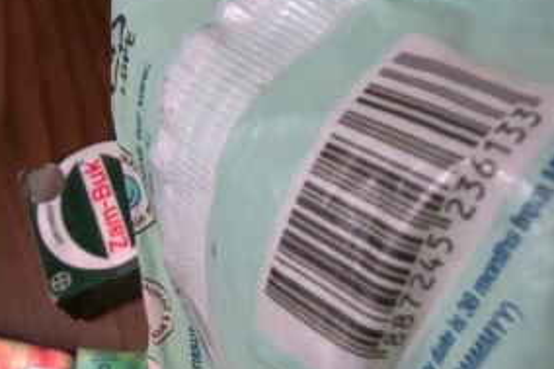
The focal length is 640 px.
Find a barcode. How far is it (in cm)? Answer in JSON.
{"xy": [426, 135], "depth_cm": 6.0}
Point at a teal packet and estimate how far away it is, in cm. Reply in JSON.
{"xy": [469, 133], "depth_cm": 5.8}
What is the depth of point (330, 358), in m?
0.063
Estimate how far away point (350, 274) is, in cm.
6.1
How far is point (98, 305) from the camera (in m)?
0.252
